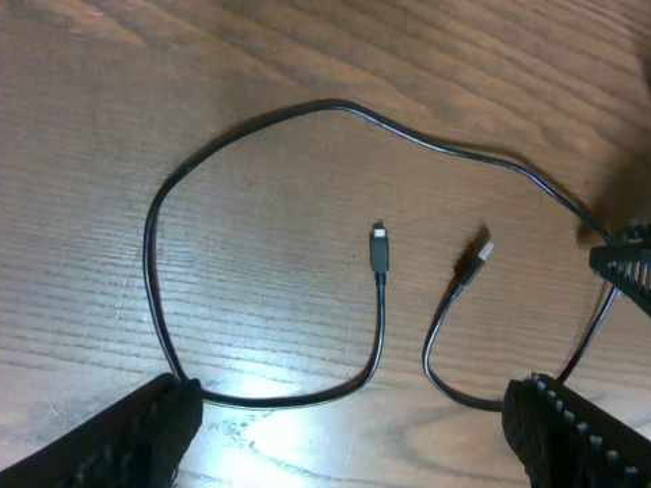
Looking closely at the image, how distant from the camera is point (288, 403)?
11.33 inches

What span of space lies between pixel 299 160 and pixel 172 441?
185 millimetres

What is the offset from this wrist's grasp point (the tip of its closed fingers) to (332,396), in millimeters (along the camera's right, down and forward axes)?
(0, 68, 198)

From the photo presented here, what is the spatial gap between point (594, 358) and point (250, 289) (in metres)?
0.274

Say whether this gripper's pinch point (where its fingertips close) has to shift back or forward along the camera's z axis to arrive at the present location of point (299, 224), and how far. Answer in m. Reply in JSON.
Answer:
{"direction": "forward", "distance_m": 0.168}

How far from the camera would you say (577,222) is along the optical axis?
0.302 m

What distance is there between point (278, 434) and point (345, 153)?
0.611 ft

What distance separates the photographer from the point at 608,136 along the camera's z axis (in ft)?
0.956

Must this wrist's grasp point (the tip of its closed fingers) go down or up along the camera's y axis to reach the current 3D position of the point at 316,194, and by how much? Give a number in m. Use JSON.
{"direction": "up", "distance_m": 0.063}

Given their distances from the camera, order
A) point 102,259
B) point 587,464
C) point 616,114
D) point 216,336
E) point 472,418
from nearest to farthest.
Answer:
point 587,464 < point 102,259 < point 216,336 < point 616,114 < point 472,418

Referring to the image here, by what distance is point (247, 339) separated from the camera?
0.273 meters

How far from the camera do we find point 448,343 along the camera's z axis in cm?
30.2

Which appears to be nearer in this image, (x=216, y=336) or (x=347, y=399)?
(x=216, y=336)

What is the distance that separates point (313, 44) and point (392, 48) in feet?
0.150

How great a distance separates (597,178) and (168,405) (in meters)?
0.314

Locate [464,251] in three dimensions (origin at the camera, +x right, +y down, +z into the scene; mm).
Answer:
(93, 5, 289)

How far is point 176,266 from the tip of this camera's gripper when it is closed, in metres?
0.184

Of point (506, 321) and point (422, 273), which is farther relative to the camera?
point (506, 321)

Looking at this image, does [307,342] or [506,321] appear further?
[506,321]

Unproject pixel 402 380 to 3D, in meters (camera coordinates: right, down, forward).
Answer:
(0.053, 0.094, 0.301)

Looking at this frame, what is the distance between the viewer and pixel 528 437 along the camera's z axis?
91 mm

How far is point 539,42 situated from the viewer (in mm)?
267

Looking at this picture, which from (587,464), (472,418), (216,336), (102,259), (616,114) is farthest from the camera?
(472,418)

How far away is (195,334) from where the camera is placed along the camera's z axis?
26.6 cm

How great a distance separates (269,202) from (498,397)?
0.732 ft

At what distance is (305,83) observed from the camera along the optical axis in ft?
0.808

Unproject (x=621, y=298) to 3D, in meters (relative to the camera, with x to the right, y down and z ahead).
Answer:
(0.230, 0.043, 0.325)
